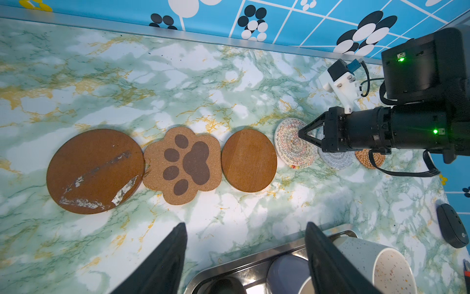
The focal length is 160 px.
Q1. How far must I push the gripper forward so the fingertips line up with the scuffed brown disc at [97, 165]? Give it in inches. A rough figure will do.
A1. About 5in.

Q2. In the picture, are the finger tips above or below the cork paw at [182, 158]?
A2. Below.

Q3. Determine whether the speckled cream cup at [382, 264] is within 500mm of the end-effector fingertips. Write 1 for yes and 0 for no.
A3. 1

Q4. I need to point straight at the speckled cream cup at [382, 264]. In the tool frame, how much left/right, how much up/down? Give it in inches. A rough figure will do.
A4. 10in to the right, 9in down.

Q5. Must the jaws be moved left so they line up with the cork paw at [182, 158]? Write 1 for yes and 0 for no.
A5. 1

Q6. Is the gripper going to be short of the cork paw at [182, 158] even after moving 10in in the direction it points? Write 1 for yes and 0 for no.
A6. 0

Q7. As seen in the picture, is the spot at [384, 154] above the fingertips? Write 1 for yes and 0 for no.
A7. 1.

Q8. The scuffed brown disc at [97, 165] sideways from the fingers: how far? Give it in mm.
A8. 208mm to the left.

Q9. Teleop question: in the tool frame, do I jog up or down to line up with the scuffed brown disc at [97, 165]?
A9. Down.

